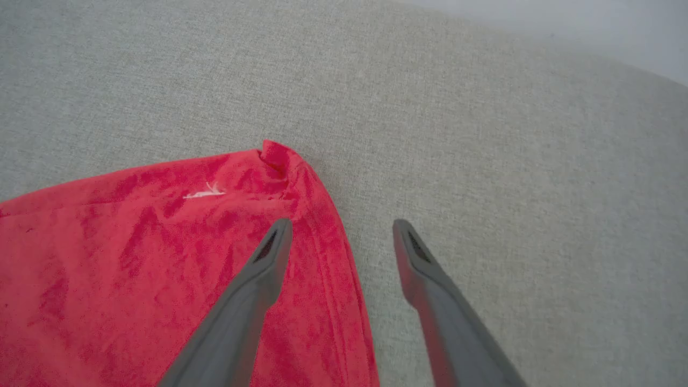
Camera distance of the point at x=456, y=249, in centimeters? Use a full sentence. The point at x=456, y=249 is at a depth of 17.0cm.
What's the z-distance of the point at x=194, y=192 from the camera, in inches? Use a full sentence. The point at x=194, y=192 sits 6.5in from the camera.
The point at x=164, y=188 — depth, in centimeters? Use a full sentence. The point at x=164, y=188 has a depth from the camera of 16.4cm.
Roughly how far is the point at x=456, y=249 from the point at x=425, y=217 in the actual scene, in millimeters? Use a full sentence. The straight-line distance between the point at x=456, y=249 and the point at x=425, y=217 is 28mm.
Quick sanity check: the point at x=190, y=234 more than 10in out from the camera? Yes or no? no
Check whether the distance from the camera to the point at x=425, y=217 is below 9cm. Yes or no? no
